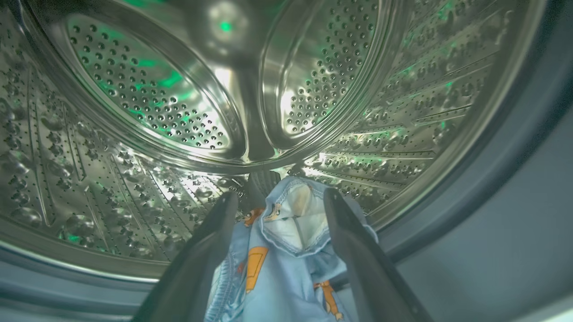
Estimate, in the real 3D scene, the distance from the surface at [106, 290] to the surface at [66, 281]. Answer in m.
0.028
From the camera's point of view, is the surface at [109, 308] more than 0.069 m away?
Yes.
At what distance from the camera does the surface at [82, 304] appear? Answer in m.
0.139
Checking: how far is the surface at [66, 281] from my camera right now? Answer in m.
0.139
